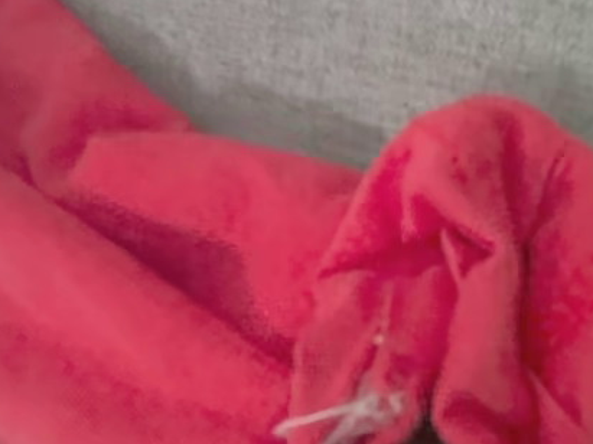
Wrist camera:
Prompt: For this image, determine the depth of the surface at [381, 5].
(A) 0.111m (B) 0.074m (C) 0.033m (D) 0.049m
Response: A

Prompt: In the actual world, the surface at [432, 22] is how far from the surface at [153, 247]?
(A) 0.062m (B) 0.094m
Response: A

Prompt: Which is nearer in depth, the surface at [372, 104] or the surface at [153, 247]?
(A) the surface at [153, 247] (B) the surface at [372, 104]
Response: B

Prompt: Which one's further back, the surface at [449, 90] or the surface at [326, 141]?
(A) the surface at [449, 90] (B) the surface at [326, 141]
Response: B

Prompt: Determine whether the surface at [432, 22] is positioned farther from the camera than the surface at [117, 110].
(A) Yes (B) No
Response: B

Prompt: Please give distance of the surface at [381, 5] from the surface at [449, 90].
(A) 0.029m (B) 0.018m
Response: B

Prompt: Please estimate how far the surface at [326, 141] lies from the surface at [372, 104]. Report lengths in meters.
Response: 0.012m.

